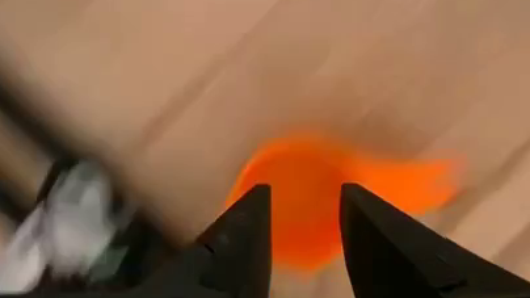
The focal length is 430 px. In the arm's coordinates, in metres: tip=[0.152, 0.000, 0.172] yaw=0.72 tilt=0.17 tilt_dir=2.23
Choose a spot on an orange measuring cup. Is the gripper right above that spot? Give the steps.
Orange measuring cup: pixel (303, 163)
Where the gripper would land: (284, 104)
Offset right in the picture ~ 0.013 m
Offset up in the picture ~ -0.042 m
Picture right, in the arm's axes = (cos(yaw), sin(yaw)) = (cos(0.72), sin(0.72)) = (0.752, 0.659)
Picture up, in the arm's axes = (-sin(yaw), cos(yaw)) = (-0.659, 0.752)
Move = offset right * picture right + offset up * picture up = 0.013 * (0.752, 0.659) + (-0.042) * (-0.659, 0.752) = (0.037, -0.023) m
Target = tip + move = (0.152, 0.000) + (0.037, -0.023) = (0.189, -0.023) m
Length of the move = sqrt(0.037**2 + (-0.023)**2) = 0.044 m
Lined up (within 0.02 m)? 0.044 >= 0.02, so no
